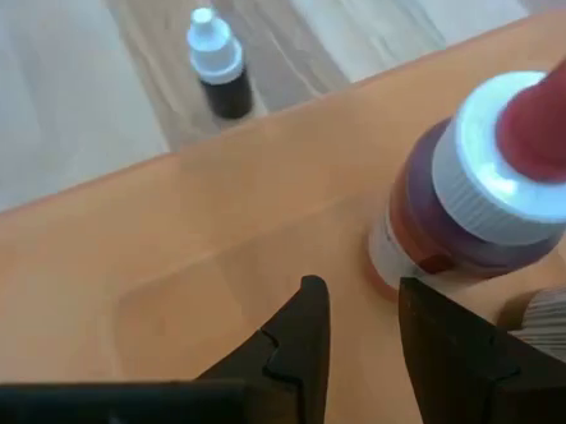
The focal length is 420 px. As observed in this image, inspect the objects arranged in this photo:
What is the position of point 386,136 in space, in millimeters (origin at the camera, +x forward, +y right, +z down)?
(172, 44, -32)

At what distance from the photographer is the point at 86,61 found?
19.1 centimetres

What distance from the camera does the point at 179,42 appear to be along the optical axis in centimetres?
19.2

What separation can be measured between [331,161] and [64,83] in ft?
0.39

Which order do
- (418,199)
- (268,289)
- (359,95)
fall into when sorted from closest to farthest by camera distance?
(418,199) → (268,289) → (359,95)

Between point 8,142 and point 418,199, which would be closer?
point 418,199

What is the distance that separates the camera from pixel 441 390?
0.07 metres

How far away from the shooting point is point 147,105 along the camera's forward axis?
0.18m

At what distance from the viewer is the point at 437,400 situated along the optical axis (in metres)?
0.07

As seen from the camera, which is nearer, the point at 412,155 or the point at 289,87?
the point at 412,155

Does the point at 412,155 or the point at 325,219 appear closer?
the point at 412,155

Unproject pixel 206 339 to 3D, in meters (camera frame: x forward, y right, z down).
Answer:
(0.151, -0.027, 0.046)

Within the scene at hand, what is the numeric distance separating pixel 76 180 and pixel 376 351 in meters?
0.13

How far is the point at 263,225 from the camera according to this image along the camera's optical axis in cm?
16.3

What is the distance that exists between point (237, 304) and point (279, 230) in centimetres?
3.2

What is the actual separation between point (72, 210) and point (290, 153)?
3.46 inches

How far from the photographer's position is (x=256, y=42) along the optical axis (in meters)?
0.19

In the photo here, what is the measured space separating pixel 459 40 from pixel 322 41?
6.3 cm

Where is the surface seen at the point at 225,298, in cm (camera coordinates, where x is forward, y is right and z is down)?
(15.6, -2.1, 3.2)

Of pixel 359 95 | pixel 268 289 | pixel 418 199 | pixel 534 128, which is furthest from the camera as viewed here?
pixel 359 95

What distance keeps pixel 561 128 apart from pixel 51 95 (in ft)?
0.64

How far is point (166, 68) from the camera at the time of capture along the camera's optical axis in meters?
0.19

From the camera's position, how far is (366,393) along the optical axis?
14.2 centimetres
